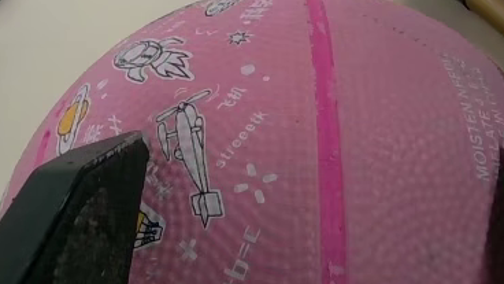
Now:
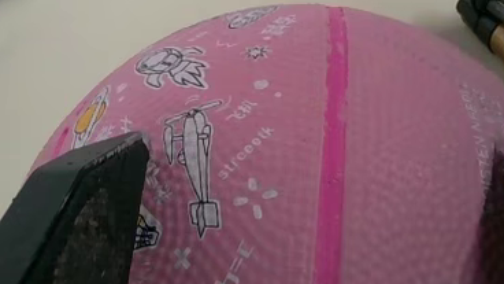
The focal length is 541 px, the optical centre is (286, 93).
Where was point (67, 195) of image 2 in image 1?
on the gripper
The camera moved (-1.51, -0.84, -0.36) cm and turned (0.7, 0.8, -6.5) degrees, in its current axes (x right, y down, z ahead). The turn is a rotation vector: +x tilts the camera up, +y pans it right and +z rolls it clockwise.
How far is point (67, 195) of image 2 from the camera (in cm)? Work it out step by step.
In image 1: it moves with the camera, so can't triangulate
Depth ≈ 6.9 cm
